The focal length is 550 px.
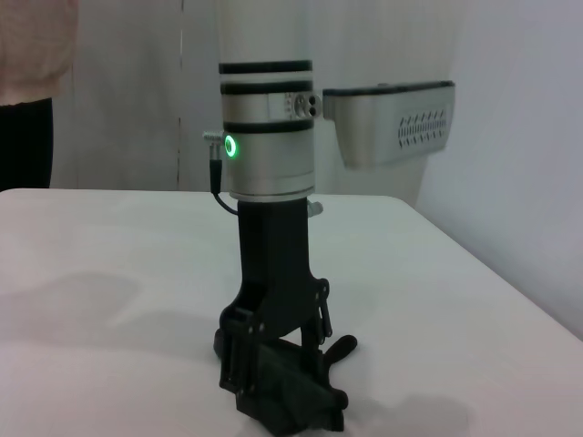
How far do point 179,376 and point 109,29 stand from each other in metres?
1.260

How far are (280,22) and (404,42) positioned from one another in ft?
2.404

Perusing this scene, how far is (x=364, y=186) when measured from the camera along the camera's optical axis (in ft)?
3.635

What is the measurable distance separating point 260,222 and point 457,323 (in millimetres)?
310

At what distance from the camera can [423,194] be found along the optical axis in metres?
0.904

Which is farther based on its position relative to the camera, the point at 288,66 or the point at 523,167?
the point at 523,167

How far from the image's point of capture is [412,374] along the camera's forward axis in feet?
1.553

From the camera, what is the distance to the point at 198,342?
1.553 feet

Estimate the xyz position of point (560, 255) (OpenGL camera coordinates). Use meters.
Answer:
(0.299, -0.040, -0.633)

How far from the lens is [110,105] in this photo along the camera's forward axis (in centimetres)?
153.2

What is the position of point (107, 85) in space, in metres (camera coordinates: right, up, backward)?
(-0.517, 0.367, -1.509)

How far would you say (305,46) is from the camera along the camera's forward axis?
1.043ft

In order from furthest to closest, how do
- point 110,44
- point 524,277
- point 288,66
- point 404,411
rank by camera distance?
1. point 110,44
2. point 524,277
3. point 404,411
4. point 288,66

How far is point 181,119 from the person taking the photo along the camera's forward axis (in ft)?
5.155

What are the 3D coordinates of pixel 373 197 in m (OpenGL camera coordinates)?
(0.122, 0.037, -0.879)

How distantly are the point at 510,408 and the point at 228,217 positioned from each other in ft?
1.352

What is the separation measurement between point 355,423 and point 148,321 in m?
0.203

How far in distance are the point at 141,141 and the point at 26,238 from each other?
102.6cm

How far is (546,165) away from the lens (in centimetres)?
65.5

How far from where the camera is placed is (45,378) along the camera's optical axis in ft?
1.343

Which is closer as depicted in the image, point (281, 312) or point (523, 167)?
point (281, 312)

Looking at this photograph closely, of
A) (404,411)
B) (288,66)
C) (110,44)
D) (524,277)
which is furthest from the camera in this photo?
(110,44)

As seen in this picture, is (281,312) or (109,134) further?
(109,134)
